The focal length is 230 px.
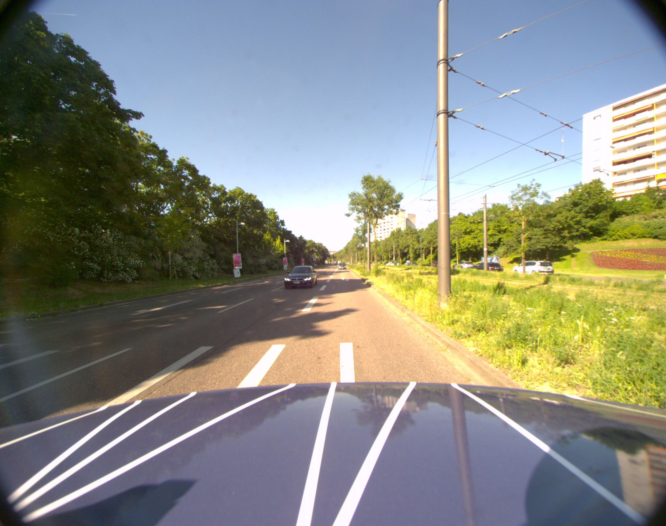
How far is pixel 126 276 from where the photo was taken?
1497 cm

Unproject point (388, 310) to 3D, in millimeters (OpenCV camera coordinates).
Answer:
(1842, 1536, 7924)

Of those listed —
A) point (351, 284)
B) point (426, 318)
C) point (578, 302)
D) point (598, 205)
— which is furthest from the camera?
point (598, 205)

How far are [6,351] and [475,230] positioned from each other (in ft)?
185

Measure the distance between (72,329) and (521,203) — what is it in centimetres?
2668

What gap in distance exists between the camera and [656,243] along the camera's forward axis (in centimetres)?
3053

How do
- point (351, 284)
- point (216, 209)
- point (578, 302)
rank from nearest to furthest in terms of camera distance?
point (578, 302) → point (351, 284) → point (216, 209)

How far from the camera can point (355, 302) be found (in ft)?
31.8

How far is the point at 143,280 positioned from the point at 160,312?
33.9 feet

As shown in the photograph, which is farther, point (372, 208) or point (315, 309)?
point (372, 208)

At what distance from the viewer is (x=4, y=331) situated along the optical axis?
6960 millimetres

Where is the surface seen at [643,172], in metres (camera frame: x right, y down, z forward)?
(72.84, -21.87, 55.03)

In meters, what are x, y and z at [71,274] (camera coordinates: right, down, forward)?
(-13.36, 0.43, 11.87)

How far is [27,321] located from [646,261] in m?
50.4

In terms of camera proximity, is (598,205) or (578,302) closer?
(578,302)

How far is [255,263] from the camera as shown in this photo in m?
34.6

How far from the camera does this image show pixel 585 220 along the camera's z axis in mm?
35414

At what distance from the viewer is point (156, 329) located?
659cm

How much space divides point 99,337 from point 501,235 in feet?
183

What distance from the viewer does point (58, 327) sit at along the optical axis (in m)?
7.16

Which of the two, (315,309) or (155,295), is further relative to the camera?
(155,295)

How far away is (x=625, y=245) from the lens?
32428 mm

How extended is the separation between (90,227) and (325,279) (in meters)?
18.0
